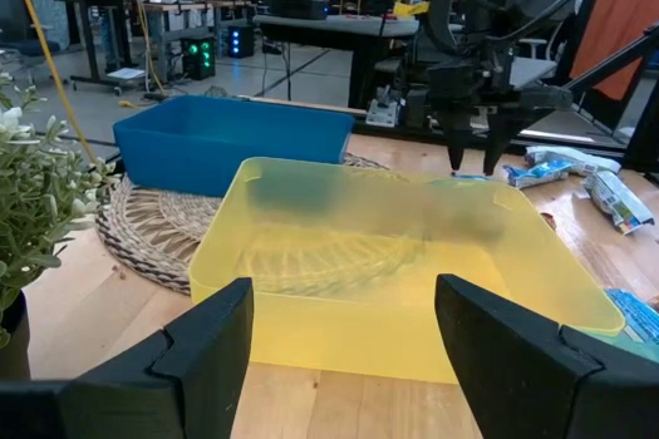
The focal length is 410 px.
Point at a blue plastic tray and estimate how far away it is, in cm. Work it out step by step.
Position in the image: (188, 139)
Edges: (115, 135), (342, 160)
Size in the image = √((342 − 115)² + (160 − 135)²) = 228 px
True size ≈ 24.9 cm
Distance = focal length × true size ÷ size in the image = 410 × 24.9 ÷ 228 = 44.8 cm
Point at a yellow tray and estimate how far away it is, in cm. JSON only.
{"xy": [344, 236], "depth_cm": 41.1}
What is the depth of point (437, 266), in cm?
38.0
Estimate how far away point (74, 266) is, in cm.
34.8
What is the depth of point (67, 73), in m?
4.474
